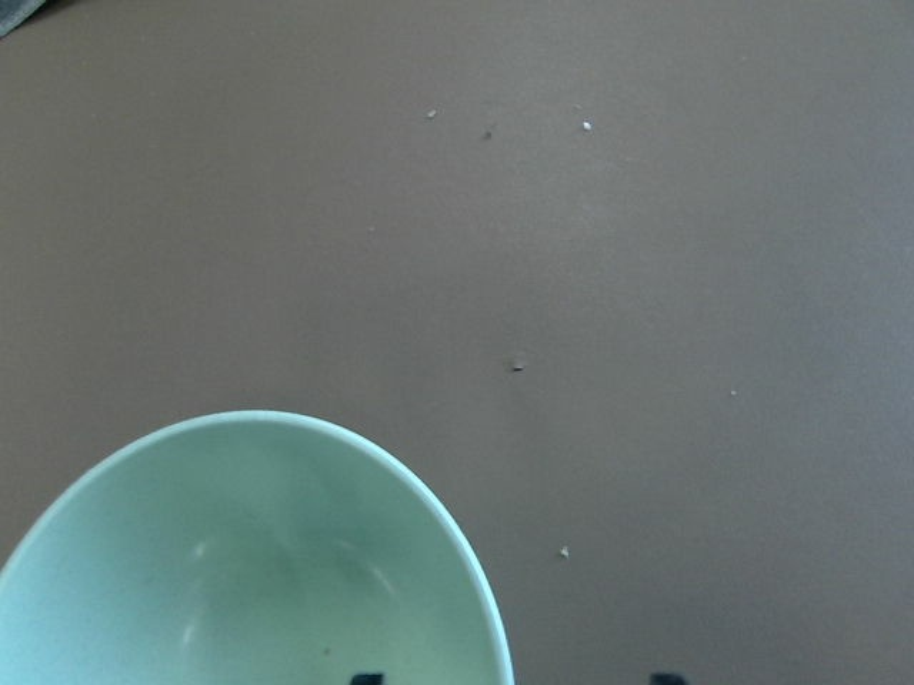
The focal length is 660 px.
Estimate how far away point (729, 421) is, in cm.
19.9
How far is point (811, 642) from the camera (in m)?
0.175
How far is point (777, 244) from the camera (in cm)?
21.5
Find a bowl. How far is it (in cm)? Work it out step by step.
Location: (214, 572)
Edge pixels: (17, 548), (471, 548)
Size in the image = 471 - 17 = 454 px
True size: about 12.6 cm
Distance from the camera = focal length * true size / size in the image = 660 * 12.6 / 454 = 18.3 cm
